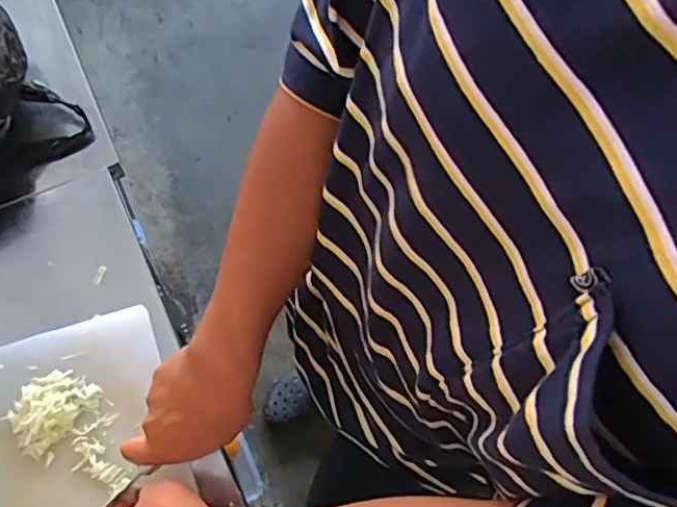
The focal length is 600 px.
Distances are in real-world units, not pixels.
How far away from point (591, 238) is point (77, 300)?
1.609 ft

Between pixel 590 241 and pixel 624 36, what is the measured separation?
64 mm

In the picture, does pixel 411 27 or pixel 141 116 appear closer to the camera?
pixel 411 27

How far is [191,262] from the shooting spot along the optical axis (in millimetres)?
1371

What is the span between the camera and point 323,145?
16.15 inches

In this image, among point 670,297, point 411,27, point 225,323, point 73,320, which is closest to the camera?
point 670,297

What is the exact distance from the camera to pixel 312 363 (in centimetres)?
58.8

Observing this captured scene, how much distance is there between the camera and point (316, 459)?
51.11 inches

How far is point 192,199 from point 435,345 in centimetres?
118.4

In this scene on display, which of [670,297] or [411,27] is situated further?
[411,27]

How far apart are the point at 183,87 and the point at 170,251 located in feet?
1.39

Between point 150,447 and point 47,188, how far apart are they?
303 mm

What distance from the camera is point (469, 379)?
1.007 ft

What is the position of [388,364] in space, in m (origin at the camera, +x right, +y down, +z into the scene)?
(0.030, 0.076, 0.406)

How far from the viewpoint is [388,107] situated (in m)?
0.32

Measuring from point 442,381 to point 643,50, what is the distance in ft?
0.61

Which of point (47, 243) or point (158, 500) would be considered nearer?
point (158, 500)

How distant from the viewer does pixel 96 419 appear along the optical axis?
0.53m

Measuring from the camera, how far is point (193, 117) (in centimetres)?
148.3

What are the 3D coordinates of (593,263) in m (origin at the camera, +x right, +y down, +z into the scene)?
(0.085, 0.005, 0.224)

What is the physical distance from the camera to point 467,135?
0.884 feet

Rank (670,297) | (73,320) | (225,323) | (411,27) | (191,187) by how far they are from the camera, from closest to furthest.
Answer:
(670,297) < (411,27) < (225,323) < (73,320) < (191,187)

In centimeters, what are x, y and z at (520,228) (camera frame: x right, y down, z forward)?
(7.0, -0.8, 25.6)
